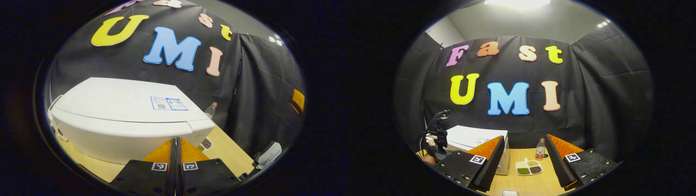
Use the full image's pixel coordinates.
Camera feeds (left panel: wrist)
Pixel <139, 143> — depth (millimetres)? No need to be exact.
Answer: Around 130 millimeters
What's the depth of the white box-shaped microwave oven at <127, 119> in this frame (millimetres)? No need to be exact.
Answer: Around 139 millimeters
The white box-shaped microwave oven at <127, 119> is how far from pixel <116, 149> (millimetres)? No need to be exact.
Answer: Around 93 millimeters
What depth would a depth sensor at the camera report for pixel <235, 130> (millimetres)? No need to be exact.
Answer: Around 759 millimeters
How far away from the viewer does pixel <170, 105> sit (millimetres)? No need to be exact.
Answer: Around 228 millimeters
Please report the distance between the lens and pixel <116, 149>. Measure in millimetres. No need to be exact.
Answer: Around 128 millimeters
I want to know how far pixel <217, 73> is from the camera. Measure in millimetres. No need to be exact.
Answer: Around 695 millimeters
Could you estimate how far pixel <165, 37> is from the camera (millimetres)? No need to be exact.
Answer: Around 417 millimeters
